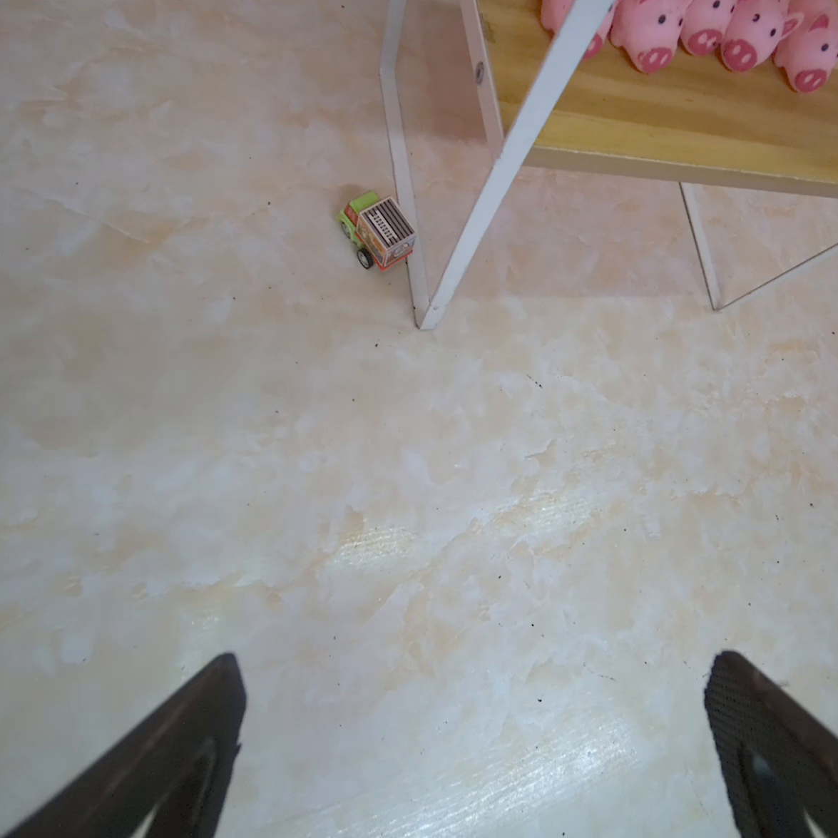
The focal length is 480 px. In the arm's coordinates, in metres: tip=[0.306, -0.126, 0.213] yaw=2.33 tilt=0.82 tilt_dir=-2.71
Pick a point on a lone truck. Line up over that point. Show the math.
Lone truck: pixel (379, 230)
Going straight down, the gripper lands at: (358, 601)
Gap right in the picture ≈ -0.006 m, ignoring height (the point only appears right of the landing spot because of the viewpoint)
Gap up in the picture ≈ 0.206 m
Picture right, in the arm's axes = (cos(yaw), sin(yaw)) = (cos(2.33), sin(2.33)) = (-0.688, 0.725)
Picture up, in the arm's axes = (-sin(yaw), cos(yaw)) = (-0.725, -0.688)
Move = gap right × picture right + gap up × picture up = -0.006 × (-0.688, 0.725) + 0.206 × (-0.725, -0.688) = (-0.145, -0.146) m
Target = tip + move = (0.306, -0.126) + (-0.145, -0.146) = (0.161, -0.272) m
Length of the move = √((-0.145)² + (-0.146)²) = 0.206 m
Lined up before moving (within 0.02 m)? 0.206 ≥ 0.02, so no
